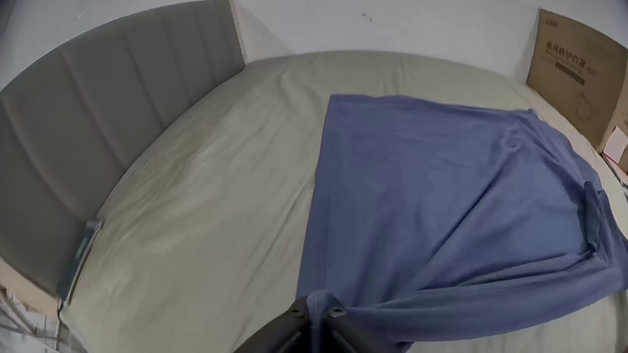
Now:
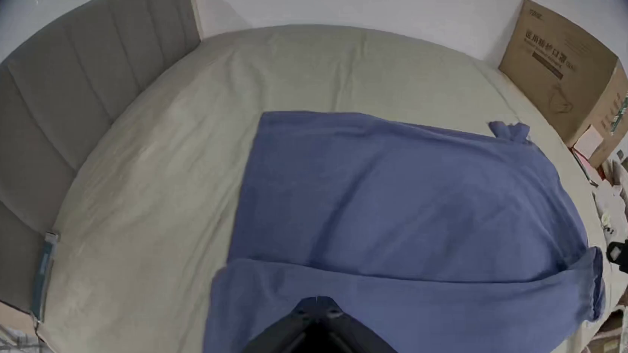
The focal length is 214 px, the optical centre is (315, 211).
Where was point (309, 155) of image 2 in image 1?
[374, 155]
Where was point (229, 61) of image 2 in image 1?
[279, 80]
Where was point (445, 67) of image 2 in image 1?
[479, 84]
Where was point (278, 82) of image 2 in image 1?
[332, 96]
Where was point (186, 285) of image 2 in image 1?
[252, 272]
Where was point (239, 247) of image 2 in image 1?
[313, 233]
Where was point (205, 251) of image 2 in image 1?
[275, 238]
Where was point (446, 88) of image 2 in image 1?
[484, 102]
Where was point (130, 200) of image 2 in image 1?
[187, 192]
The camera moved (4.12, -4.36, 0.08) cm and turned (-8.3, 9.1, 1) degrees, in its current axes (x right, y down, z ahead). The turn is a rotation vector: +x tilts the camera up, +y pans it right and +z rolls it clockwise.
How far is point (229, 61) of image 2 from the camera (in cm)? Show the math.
Match in image 1: (279, 80)
Lens distortion: too large to triangulate
Estimated depth ≈ 45.1 cm
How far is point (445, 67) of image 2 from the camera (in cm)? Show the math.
Match in image 1: (479, 84)
Lens distortion: too large to triangulate
Estimated depth ≈ 49.1 cm
